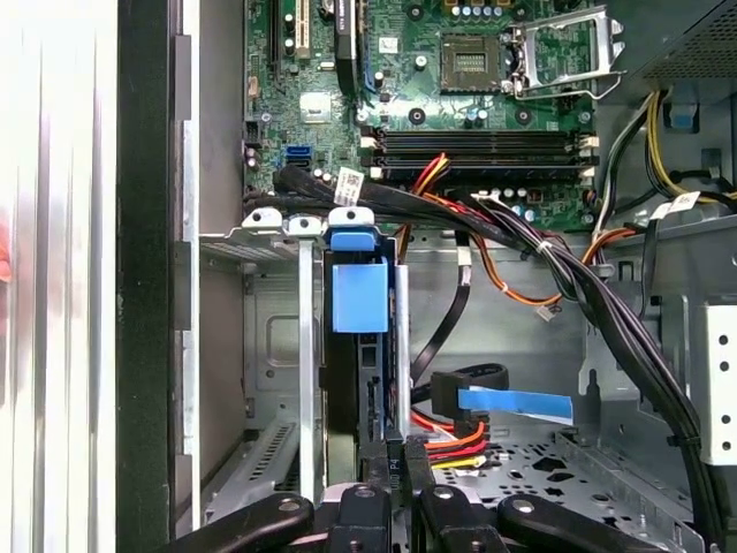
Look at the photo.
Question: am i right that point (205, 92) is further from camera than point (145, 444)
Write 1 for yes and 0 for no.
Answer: 1

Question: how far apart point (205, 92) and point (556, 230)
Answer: 9.6 inches

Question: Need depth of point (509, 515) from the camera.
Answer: 4.0 inches

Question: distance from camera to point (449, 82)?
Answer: 12.5 inches

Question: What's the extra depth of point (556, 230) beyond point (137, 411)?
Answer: 6.5 inches

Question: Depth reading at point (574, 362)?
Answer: 13.1 inches

